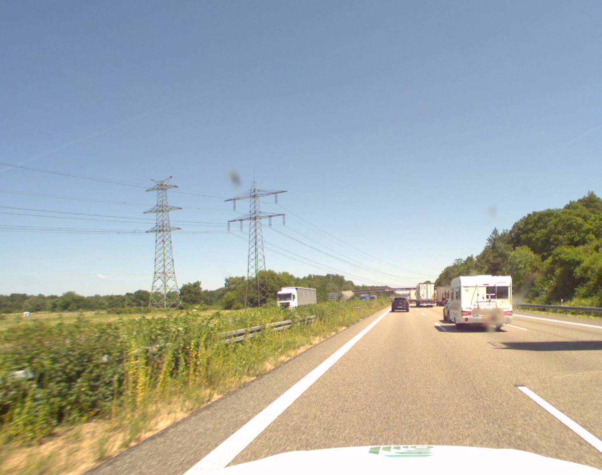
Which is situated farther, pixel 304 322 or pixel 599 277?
pixel 599 277

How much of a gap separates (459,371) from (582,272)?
35.8 metres

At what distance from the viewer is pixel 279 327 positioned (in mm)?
14467

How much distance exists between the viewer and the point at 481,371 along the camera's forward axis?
23.4ft

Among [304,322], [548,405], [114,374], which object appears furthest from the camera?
[304,322]

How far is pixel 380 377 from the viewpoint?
7298 millimetres

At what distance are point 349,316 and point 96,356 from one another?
852 inches

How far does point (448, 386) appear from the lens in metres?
6.14

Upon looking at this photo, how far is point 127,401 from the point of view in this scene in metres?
6.22

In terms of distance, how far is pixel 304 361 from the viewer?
9756 mm

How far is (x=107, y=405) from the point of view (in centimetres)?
586

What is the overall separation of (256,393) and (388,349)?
19.2ft

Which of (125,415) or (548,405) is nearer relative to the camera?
(548,405)

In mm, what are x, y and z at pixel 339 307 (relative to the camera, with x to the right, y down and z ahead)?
(2463, 4256, 24639)

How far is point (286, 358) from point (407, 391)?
4882 mm

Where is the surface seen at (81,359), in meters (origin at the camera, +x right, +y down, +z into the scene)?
(-2.77, 1.62, 5.88)

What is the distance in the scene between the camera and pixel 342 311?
25.3 meters

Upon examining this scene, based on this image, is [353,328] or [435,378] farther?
[353,328]

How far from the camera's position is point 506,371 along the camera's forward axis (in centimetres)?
716

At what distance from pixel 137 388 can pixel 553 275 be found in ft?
160

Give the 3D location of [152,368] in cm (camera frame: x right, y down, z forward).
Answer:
(-234, 214, 703)

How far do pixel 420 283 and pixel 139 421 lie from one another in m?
59.6

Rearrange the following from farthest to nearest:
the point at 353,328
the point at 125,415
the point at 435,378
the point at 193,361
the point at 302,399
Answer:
the point at 353,328, the point at 193,361, the point at 435,378, the point at 302,399, the point at 125,415
